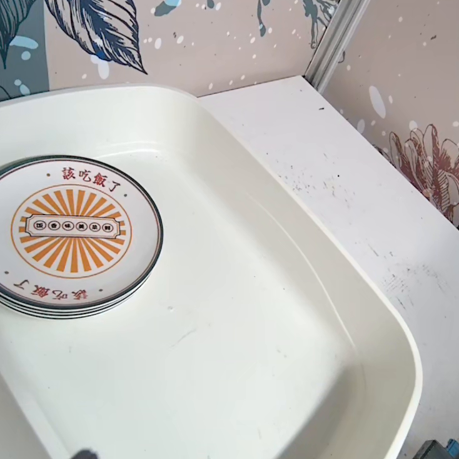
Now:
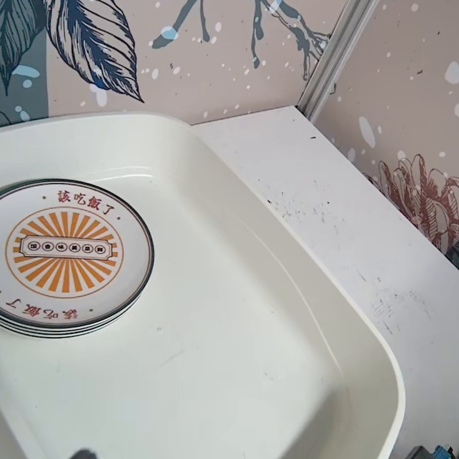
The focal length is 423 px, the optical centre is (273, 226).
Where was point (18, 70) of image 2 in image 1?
[16, 41]
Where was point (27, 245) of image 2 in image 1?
[33, 224]
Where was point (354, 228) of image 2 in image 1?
[366, 202]
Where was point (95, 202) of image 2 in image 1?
[100, 178]
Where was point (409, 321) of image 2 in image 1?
[423, 295]
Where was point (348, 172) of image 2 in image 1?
[359, 145]
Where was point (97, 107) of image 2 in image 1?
[100, 79]
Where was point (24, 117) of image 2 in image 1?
[24, 91]
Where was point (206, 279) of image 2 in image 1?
[216, 256]
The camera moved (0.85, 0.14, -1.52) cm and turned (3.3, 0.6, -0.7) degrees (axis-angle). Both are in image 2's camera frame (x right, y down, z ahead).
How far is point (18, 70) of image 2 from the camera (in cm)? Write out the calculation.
In image 1: (16, 41)
Lens distortion: small, but non-square pixels can throw off triangulation
Estimated depth: about 48.1 cm
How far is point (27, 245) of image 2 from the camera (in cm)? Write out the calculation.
In image 1: (33, 224)
Lens distortion: small
Without the rotation = (33, 224) rotated by (-3.3, -0.6, 0.7) degrees = (27, 245)
Parallax in x = 27 - 27 = 0 px, too small to triangulate
Estimated depth: about 43.7 cm
